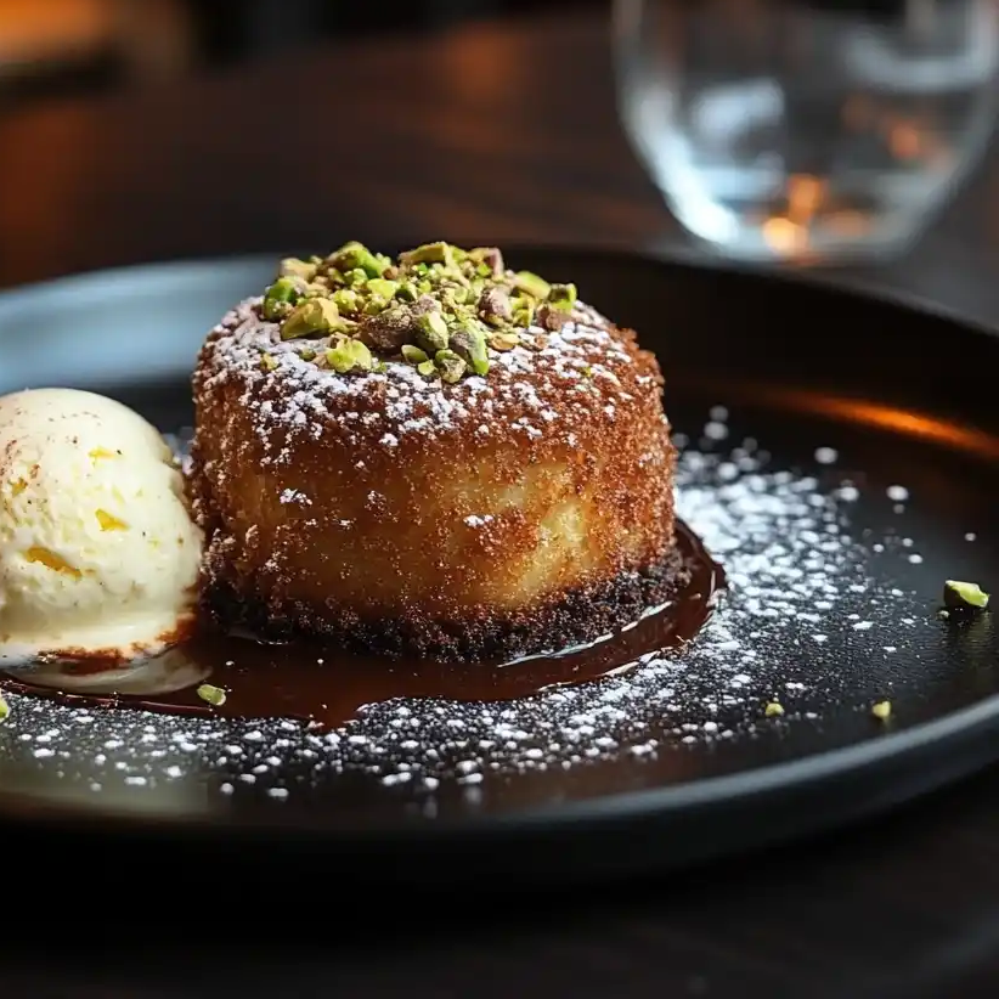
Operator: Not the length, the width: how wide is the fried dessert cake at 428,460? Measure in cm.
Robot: 7.5 cm.
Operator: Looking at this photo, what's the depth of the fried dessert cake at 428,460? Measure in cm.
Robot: 44.9 cm.
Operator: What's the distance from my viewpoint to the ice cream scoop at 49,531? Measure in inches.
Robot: 17.9 in.
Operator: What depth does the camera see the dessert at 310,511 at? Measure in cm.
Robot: 45.3 cm.
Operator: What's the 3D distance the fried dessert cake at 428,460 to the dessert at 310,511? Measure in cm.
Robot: 2.0 cm.
